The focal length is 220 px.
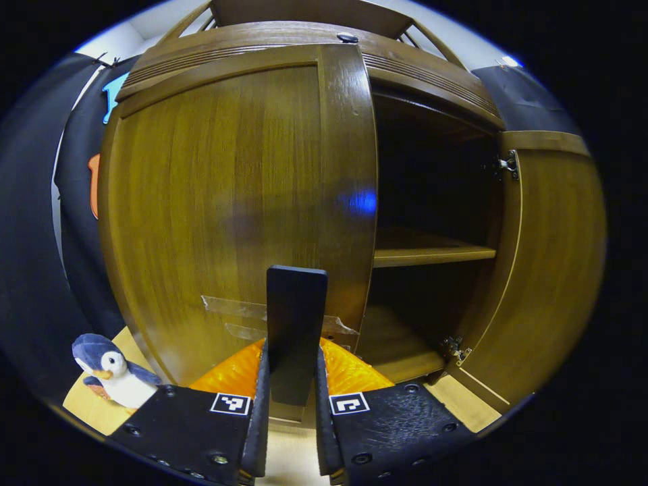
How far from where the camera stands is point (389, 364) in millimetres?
362

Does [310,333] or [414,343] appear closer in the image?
[310,333]

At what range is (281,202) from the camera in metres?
0.139

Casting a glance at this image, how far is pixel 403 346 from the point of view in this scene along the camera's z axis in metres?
0.419

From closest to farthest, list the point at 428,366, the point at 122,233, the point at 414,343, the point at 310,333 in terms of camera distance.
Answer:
1. the point at 310,333
2. the point at 122,233
3. the point at 428,366
4. the point at 414,343

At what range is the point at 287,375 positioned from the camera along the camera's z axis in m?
0.117

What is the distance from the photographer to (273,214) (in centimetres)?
14.1

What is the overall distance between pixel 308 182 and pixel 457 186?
34.1cm

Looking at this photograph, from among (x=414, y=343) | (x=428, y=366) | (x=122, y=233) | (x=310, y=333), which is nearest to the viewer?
(x=310, y=333)

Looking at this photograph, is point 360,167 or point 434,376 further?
point 434,376

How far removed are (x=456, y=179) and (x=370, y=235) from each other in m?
0.326

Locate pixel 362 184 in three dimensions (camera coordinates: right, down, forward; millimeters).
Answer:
(26, -43, 134)

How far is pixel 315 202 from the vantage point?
0.138m

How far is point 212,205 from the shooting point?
0.451ft

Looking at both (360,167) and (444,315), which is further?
(444,315)

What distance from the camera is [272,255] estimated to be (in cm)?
14.7

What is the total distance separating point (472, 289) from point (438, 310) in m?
0.130

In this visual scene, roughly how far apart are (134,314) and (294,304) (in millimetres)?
217

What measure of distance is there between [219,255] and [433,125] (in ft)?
1.121

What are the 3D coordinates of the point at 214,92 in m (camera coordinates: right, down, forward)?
(-0.079, -0.134, 0.112)

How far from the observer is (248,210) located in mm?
139

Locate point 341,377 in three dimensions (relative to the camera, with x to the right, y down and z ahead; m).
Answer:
(0.011, 0.076, 0.088)

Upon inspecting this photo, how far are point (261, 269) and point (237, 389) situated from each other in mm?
96
